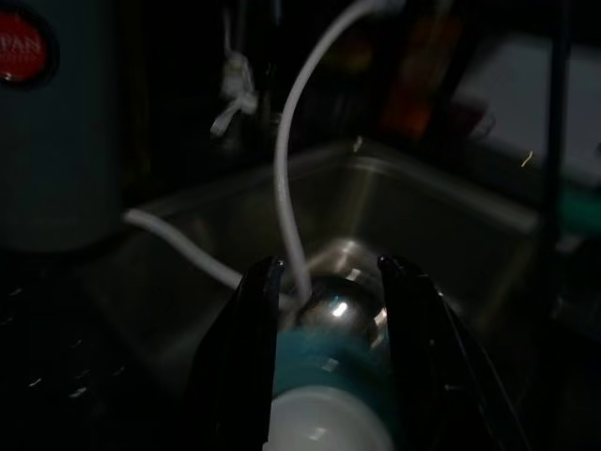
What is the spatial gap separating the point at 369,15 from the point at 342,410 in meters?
0.45

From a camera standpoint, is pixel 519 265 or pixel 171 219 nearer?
pixel 171 219

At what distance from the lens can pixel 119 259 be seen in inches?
15.01

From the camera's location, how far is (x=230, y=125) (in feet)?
1.66

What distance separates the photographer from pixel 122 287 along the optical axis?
395 millimetres

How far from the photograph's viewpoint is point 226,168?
19.92 inches

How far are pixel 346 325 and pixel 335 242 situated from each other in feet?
0.75

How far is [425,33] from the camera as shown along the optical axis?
0.64 metres

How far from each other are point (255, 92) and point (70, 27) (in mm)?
254

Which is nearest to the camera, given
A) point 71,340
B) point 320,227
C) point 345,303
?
point 71,340

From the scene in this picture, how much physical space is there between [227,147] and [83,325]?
332 mm

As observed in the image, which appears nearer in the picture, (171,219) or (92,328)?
(92,328)

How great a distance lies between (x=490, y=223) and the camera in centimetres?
57.5

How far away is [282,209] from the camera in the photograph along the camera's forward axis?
37.5 cm

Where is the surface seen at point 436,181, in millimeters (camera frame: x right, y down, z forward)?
(220, -63, 630)

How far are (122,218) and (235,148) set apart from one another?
0.21m

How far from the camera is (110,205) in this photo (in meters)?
0.34

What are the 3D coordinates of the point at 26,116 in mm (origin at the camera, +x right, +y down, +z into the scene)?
(-189, -71, 260)

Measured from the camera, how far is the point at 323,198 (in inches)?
25.36

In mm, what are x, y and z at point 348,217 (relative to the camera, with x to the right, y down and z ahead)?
(83, -5, 696)

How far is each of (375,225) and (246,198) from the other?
0.27m

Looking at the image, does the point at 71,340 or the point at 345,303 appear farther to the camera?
the point at 345,303

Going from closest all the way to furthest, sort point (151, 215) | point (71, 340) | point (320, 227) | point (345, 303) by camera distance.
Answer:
point (71, 340)
point (151, 215)
point (345, 303)
point (320, 227)
